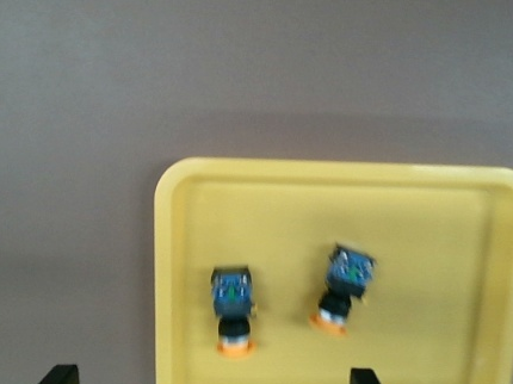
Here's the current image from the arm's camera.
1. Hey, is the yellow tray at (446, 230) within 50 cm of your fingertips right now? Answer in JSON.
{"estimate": true}
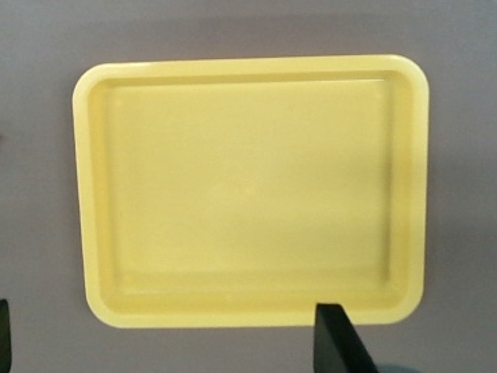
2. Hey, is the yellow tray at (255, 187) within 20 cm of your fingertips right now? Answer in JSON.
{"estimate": false}
